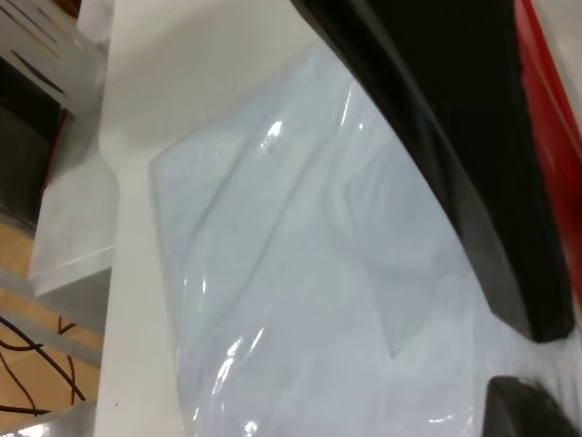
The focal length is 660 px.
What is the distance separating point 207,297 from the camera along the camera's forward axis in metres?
0.33

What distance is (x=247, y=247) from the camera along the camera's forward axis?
1.067 feet

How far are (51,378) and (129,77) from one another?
1.09 meters

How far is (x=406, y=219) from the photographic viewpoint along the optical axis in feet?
0.90

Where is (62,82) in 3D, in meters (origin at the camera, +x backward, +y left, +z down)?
(-1.038, 0.355, -0.212)

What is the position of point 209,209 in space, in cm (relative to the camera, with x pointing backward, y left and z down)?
(-35.5, 4.4, -0.5)

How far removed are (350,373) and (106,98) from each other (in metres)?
0.30

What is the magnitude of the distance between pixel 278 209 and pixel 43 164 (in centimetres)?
85.8

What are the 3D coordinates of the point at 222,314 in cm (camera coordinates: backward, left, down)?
(-31.4, 3.3, 4.6)

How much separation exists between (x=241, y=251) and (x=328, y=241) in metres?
0.05

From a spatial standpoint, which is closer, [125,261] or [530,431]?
[530,431]

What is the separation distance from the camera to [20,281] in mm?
911

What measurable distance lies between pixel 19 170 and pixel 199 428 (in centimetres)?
86.9

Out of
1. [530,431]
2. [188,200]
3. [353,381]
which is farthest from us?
[188,200]

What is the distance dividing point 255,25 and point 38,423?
0.56 metres

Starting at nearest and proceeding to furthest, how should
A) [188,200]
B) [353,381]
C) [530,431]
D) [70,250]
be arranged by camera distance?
1. [530,431]
2. [353,381]
3. [188,200]
4. [70,250]

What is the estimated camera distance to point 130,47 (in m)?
0.48

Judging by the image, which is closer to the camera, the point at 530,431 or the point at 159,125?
the point at 530,431

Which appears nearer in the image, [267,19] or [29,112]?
[267,19]

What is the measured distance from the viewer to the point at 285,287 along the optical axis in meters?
0.30

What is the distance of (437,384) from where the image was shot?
238mm

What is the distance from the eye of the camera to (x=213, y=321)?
315 mm

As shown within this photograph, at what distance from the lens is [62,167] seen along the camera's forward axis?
103.3cm
